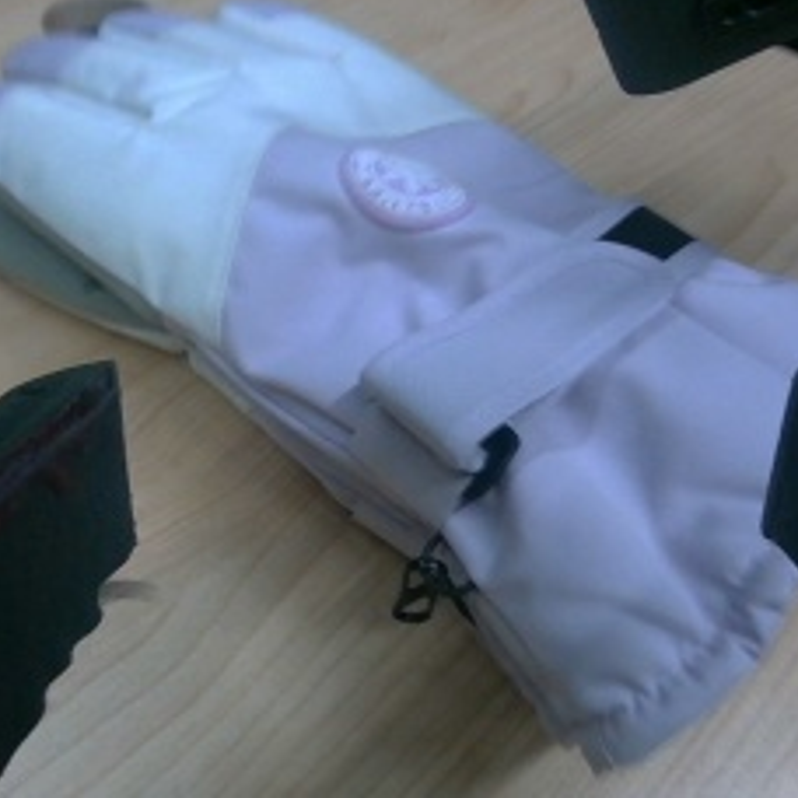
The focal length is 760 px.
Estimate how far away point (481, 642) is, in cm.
18.2
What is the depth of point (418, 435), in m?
0.14
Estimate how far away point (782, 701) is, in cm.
17.8
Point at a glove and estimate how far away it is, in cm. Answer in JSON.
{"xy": [509, 355], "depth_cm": 14.3}
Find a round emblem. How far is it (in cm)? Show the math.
Location: (411, 197)
Endpoints: (346, 178), (467, 211)
Apparent size = √((467 − 346)² + (211 − 178)²) = 125 px
Real size ≈ 2.8 cm
Depth = focal length × real size / apparent size = 760 × 2.8 / 125 = 17.0 cm
